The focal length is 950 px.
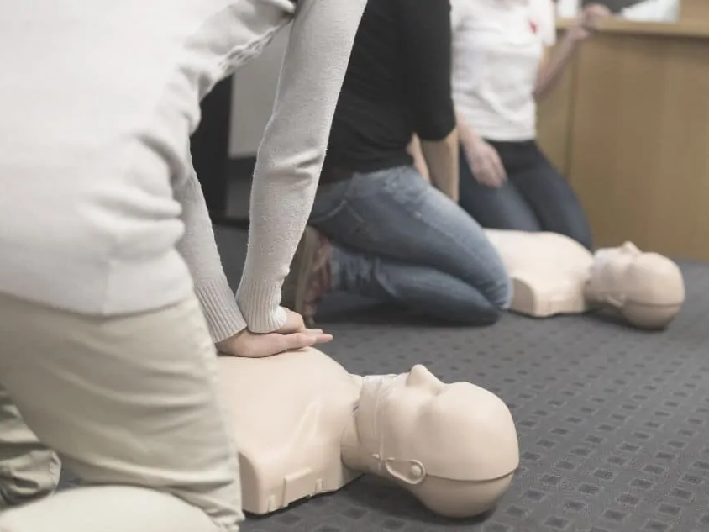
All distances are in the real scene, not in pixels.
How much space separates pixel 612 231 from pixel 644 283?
0.80 metres

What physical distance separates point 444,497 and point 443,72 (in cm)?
83

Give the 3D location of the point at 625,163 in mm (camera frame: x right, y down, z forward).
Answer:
(689, -261, 2439)

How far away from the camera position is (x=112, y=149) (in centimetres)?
61

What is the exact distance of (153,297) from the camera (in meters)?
0.63

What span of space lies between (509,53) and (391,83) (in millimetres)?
560

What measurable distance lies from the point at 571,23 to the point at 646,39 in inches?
8.8

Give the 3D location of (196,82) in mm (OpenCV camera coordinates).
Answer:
(-114, -132, 684)

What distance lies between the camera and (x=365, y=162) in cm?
161

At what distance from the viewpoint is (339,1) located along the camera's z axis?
0.83 metres

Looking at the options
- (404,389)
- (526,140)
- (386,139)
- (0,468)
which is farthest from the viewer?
(526,140)

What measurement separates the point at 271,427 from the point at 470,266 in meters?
0.80

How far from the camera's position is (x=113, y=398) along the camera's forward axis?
635 mm

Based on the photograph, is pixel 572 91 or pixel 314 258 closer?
pixel 314 258

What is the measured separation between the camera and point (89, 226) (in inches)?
23.3

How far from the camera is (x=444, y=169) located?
176cm

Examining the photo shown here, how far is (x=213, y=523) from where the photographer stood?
68cm

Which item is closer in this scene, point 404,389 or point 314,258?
point 404,389

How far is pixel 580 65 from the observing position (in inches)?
96.9

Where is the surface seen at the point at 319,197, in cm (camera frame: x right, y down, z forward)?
(-6, -12, 164)

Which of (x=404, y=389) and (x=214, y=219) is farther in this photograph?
(x=214, y=219)

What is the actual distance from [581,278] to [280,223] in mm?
1054

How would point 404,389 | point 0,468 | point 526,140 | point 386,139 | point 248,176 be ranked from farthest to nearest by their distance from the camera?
point 248,176 > point 526,140 > point 386,139 > point 404,389 > point 0,468
